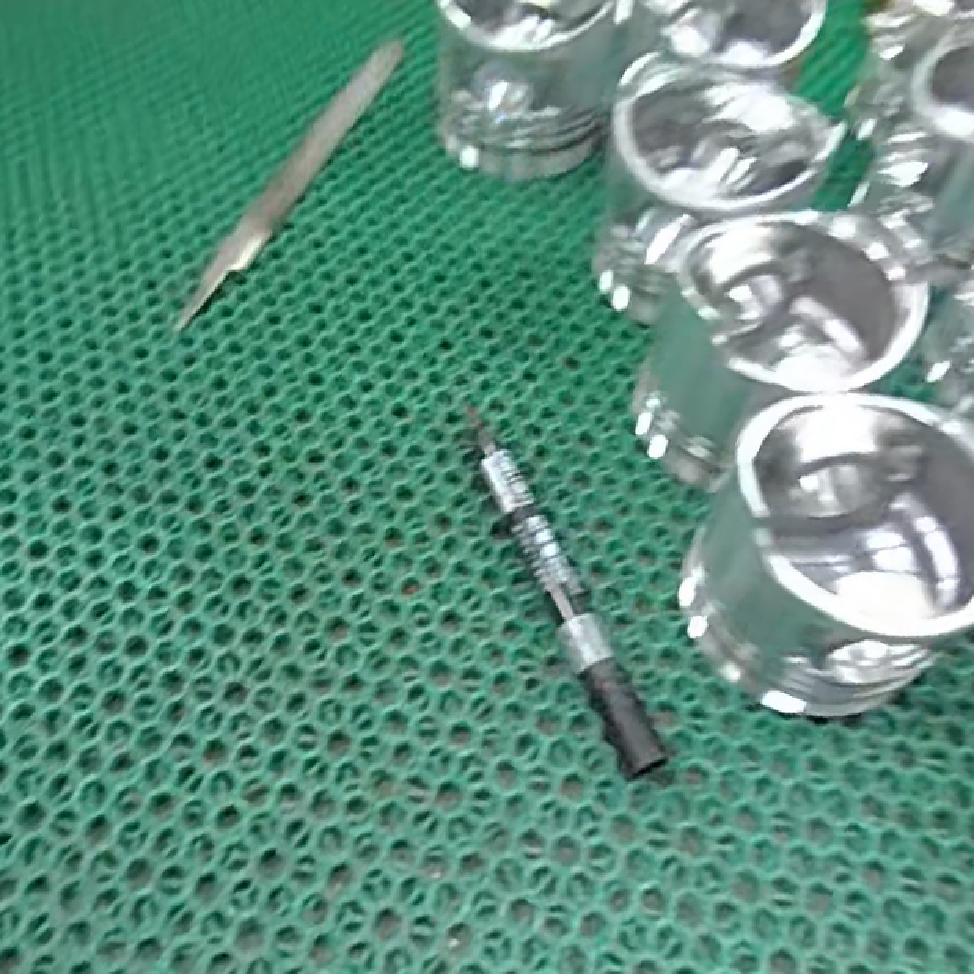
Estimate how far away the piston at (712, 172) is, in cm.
40.2
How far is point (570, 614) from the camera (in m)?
0.33
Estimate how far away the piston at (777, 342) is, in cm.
34.9
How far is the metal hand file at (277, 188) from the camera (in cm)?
47.5
